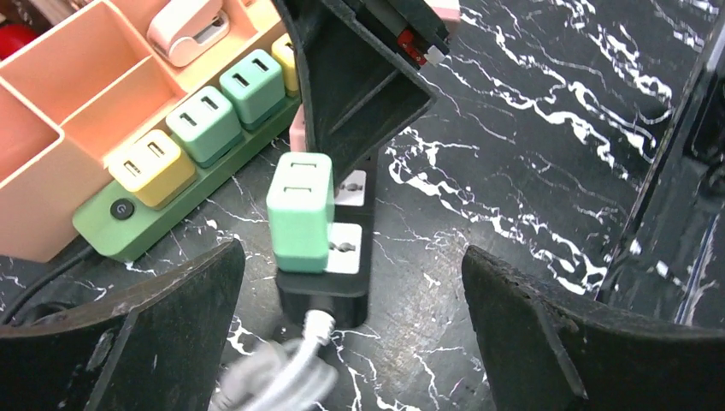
(1) If the mint plug @ (299, 210) and the green power strip @ (110, 223) swapped places, would the mint plug @ (299, 210) look smaller to the camera afterward?
(A) yes
(B) no
Solution: (A) yes
(2) Which word wrongly describes where the black power strip @ (329, 291) is relative to the green power strip @ (110, 223), right or left?
(A) right
(B) left
Solution: (B) left
(3) If the green power strip @ (110, 223) is going to bump into the mint plug @ (299, 210) by moving sideways, it has to move which way in the picture, left or right?
(A) left
(B) right
Solution: (B) right
